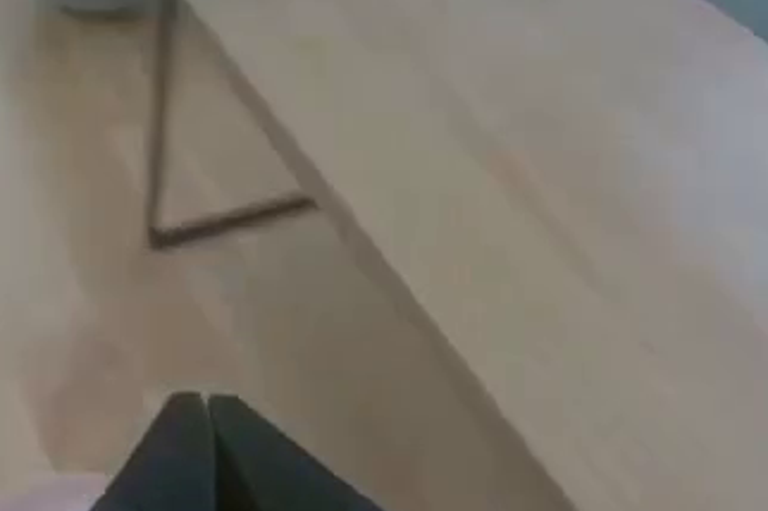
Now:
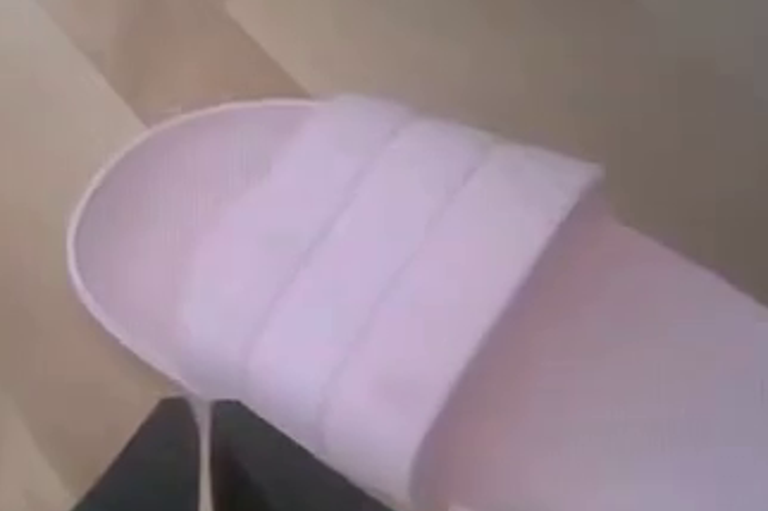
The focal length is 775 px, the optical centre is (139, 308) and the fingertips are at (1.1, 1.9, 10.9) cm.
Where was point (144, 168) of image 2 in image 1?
[37, 505]
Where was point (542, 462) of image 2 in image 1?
out of view
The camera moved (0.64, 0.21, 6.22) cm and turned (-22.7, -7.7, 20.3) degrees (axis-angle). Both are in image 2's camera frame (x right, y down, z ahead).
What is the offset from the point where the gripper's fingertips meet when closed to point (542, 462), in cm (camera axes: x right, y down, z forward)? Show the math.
Match in image 1: out of view, so can't triangulate
Estimated depth ~ 19.0 cm
Right of the camera = (x - centre x) * depth / focal length = (542 - 139) * 19.0 / 775 = 9.9 cm
Down from the camera = (y - centre y) * depth / focal length = (462 - 308) * 19.0 / 775 = 3.8 cm
From the fingertips = (right, down, depth) - fingertips = (9.9, 3.8, 19.0) - (1.1, 1.9, 10.9) = (8.8, 1.9, 8.1) cm
Between the fingers? no
